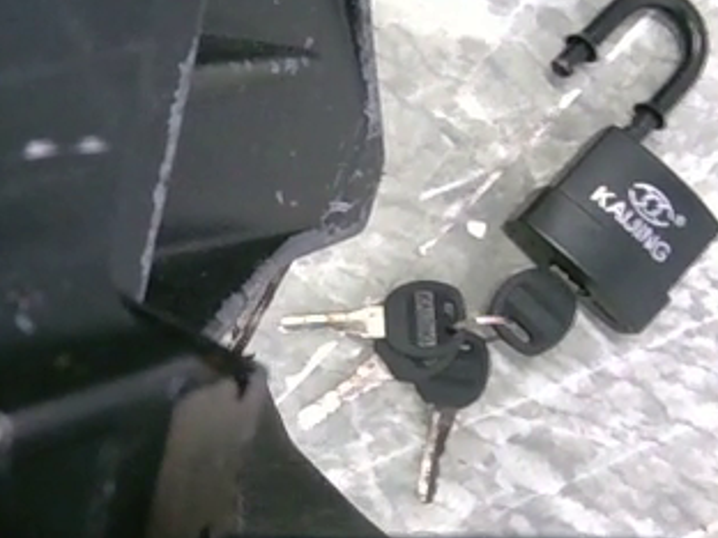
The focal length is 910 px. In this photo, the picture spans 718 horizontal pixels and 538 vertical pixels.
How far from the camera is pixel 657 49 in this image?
13.28 inches

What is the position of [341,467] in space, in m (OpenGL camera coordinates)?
(-0.007, -0.072, -0.328)

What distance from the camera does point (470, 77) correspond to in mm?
326

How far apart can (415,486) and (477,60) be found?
154 millimetres

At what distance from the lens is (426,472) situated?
0.332 m

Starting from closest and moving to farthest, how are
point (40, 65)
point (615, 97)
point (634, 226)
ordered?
point (40, 65) → point (634, 226) → point (615, 97)

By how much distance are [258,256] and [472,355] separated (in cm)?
23.4

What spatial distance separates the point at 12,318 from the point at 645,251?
28.8cm

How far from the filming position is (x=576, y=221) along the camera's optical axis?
1.015 feet

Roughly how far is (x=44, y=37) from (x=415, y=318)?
27.8cm

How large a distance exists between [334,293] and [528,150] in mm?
86

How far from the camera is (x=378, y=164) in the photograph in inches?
4.96

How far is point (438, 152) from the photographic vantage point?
326 mm

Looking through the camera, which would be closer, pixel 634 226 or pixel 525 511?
pixel 634 226

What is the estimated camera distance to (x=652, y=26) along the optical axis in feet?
1.105

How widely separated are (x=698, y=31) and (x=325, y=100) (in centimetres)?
26.4

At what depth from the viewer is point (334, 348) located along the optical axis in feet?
1.066

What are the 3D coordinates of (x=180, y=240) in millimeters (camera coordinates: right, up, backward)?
(-18, 3, -90)

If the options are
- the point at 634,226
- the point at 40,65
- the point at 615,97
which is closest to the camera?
the point at 40,65

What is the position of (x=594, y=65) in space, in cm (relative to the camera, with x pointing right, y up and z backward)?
(8.3, 7.3, -33.4)

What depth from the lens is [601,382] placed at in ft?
1.123

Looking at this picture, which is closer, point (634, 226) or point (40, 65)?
point (40, 65)

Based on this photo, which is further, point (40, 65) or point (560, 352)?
point (560, 352)
